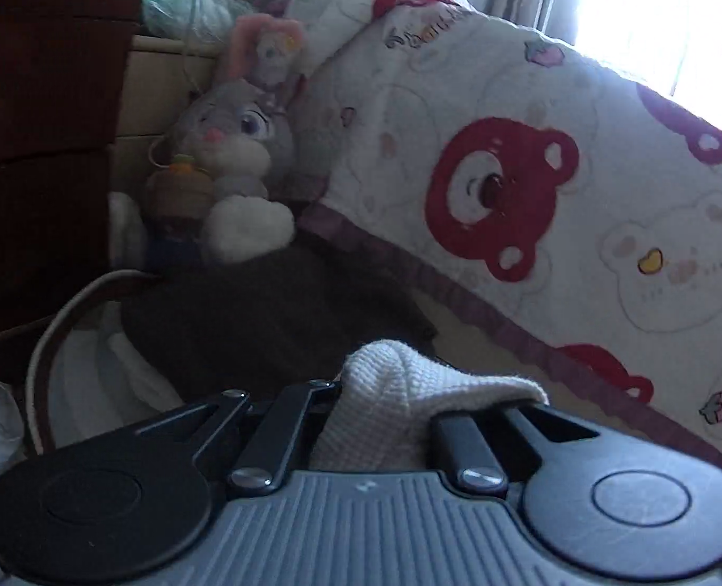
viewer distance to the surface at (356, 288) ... 51.1 centimeters
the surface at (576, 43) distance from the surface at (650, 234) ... 201.5 centimeters
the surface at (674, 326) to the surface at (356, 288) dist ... 47.3 centimeters
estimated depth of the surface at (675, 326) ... 43.9 centimeters
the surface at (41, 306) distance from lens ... 32.6 centimeters
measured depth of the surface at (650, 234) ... 44.3 centimeters
